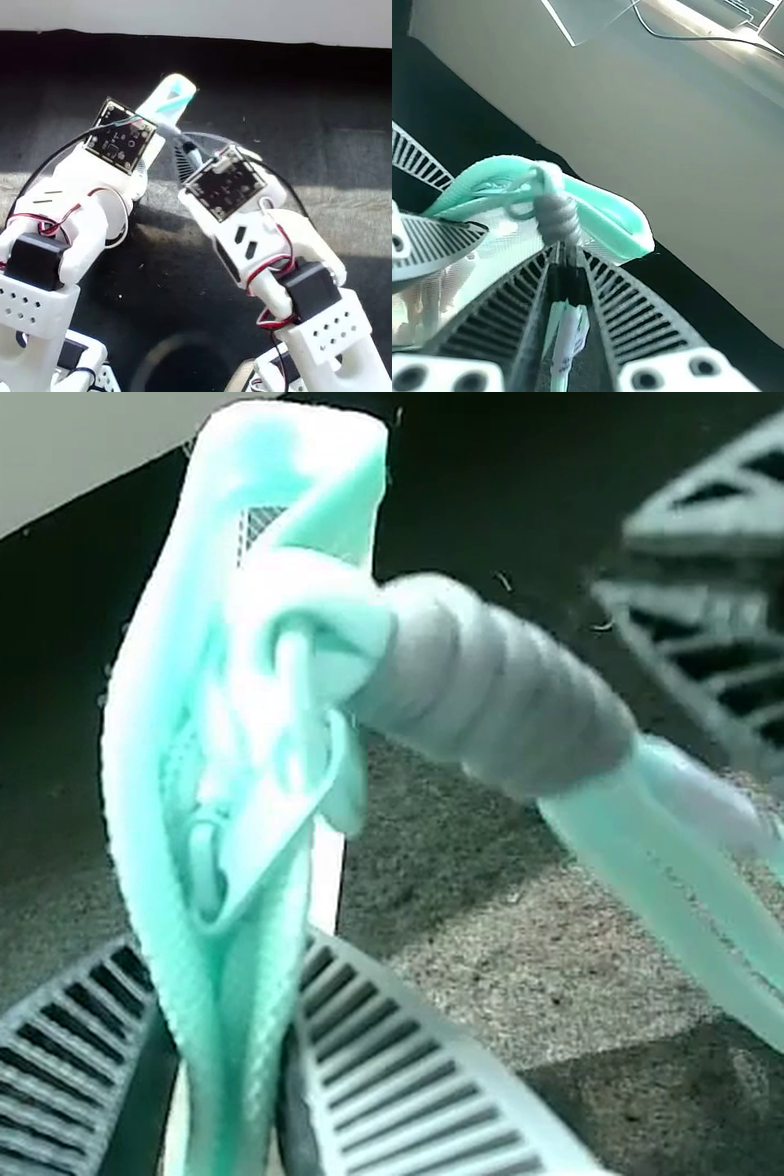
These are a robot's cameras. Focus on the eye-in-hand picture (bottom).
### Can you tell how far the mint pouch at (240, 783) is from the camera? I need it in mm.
108 millimeters

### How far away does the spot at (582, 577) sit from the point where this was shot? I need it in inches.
12.3 inches

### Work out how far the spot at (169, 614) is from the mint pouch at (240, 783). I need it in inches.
0.8 inches

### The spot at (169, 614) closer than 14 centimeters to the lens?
yes

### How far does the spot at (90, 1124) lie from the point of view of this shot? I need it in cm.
9.3 centimeters

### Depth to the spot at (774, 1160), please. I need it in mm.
255 millimeters

